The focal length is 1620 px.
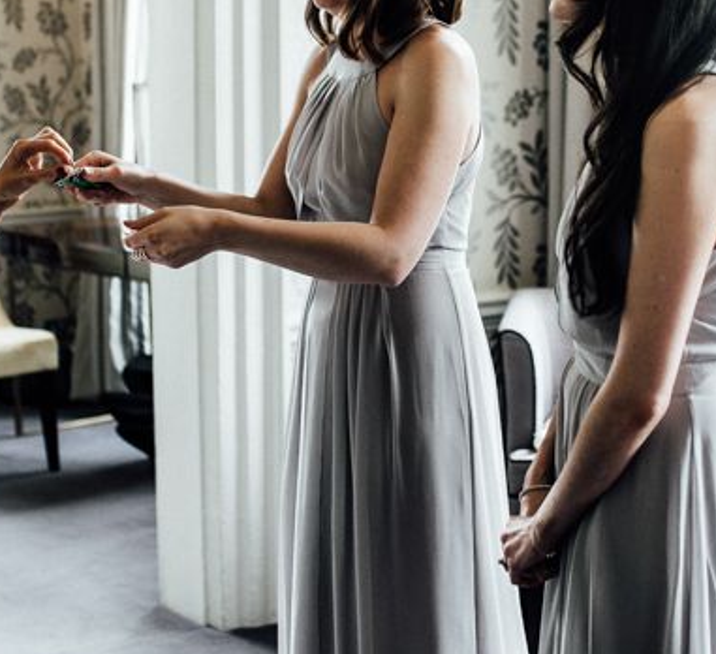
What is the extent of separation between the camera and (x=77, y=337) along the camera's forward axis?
6.87 m

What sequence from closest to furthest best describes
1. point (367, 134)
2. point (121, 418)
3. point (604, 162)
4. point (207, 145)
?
point (604, 162)
point (367, 134)
point (207, 145)
point (121, 418)

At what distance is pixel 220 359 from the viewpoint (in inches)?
156

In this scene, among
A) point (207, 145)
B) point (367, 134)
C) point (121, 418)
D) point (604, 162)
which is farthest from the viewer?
point (121, 418)

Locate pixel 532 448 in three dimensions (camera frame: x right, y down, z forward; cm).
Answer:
(39, 27, 369)

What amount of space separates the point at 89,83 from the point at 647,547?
5403 mm

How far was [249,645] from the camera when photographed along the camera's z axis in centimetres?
395

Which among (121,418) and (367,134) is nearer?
(367,134)

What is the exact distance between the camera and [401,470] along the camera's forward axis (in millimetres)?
2353

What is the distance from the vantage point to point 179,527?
415cm

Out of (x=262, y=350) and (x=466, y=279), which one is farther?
(x=262, y=350)

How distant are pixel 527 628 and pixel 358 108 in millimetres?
1609

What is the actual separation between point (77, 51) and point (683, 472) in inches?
213

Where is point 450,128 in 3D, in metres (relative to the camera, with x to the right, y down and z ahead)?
(0.13, -0.28, 2.24)

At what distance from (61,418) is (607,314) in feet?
16.1

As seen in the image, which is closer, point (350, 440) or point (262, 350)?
point (350, 440)

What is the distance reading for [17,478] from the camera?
5.62 m

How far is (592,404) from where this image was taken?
1.89 m

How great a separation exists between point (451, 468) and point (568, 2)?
0.76 meters

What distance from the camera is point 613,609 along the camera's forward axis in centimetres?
190

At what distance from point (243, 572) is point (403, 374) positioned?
5.94 feet

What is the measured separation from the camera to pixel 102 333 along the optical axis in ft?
22.4

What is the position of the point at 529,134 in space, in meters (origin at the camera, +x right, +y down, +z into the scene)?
(0.48, -0.54, 4.56)
